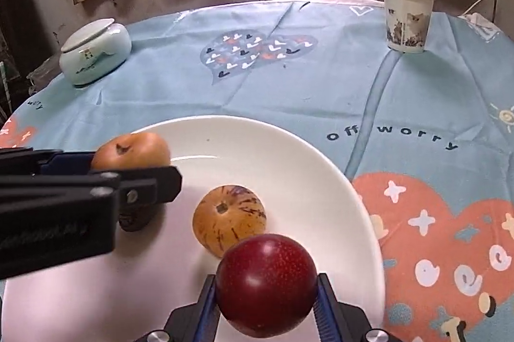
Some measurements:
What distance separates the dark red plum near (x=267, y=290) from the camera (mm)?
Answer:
around 96 millimetres
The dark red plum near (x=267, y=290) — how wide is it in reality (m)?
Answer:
around 0.037 metres
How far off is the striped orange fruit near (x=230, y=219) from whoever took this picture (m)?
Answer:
around 0.154 metres
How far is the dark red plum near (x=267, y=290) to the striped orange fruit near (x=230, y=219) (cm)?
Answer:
around 6.5 centimetres
